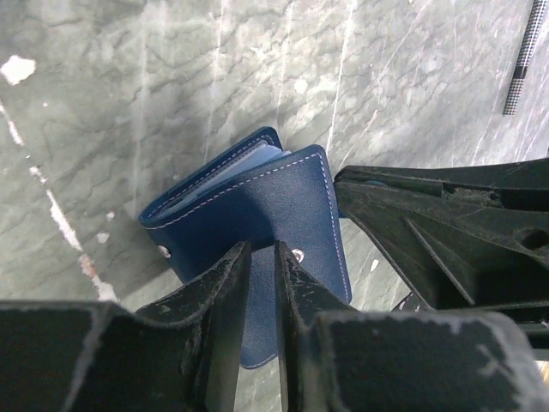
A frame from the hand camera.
Seen from the camera, the point at (532, 78) lies at a depth of 362 millimeters.
With the point at (262, 271) set to zero depth, the point at (366, 250) sits at 95 millimeters.
The distance from the camera to the point at (18, 293) is 114 millimeters.
Relative to the camera, the point at (53, 285) sits at a depth of 120 millimeters.
Seen from the camera, the point at (351, 51) lies at a depth of 179 millimeters.
From where the picture was taken, the point at (286, 42) is about 151 millimeters away.
